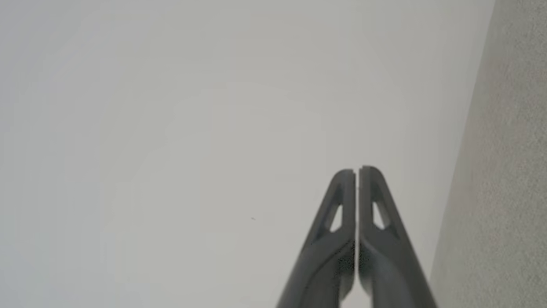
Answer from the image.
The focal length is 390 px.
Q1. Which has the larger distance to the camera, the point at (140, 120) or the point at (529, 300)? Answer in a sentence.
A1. The point at (140, 120) is more distant.

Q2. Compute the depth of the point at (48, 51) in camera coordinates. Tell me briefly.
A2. 53.8cm.

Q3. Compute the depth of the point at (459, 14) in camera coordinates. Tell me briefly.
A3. Roughly 46.8cm from the viewpoint.

